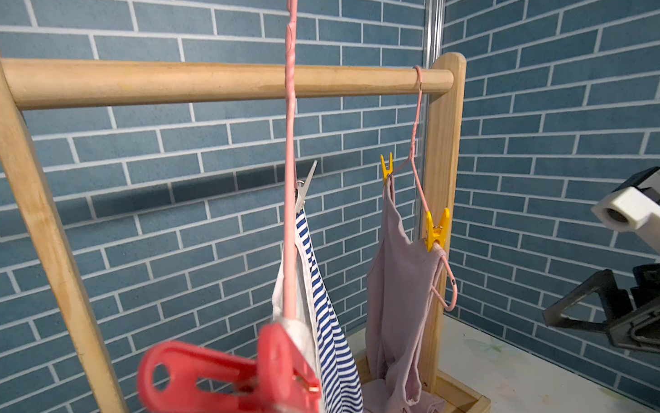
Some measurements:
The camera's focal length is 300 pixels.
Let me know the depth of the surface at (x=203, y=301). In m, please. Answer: 0.567m
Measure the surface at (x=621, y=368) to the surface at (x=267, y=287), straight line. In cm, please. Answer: 76.0cm
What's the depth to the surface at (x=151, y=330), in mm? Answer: 510mm
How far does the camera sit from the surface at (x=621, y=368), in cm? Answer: 68.2cm
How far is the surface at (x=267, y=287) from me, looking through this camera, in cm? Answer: 66.4cm
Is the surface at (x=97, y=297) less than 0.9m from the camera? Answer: yes
